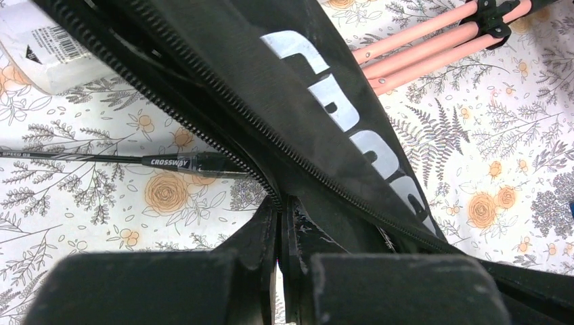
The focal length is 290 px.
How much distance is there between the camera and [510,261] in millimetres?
362

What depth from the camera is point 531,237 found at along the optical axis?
37.2 centimetres

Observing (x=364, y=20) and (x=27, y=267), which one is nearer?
(x=27, y=267)

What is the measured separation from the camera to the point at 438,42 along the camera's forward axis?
0.304 meters

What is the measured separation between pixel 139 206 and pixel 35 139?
0.352 feet

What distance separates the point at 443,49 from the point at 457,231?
0.695 feet

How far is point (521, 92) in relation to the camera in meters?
0.383

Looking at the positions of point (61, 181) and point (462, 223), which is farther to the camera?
point (462, 223)

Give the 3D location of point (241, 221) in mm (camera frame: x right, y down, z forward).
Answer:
(-47, 56, 292)

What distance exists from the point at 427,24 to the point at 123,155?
329mm

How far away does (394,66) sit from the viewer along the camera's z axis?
0.293 metres

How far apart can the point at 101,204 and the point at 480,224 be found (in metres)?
0.421

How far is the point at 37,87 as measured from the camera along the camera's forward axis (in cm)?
25.8

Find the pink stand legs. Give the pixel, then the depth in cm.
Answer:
(433, 47), 30.3 cm

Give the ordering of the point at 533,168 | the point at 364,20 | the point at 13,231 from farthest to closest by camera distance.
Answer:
the point at 533,168 → the point at 364,20 → the point at 13,231

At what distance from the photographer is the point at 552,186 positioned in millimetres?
385

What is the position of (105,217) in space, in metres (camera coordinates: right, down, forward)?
(-0.168, 0.048, 0.265)

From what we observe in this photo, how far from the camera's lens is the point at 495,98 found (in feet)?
1.224
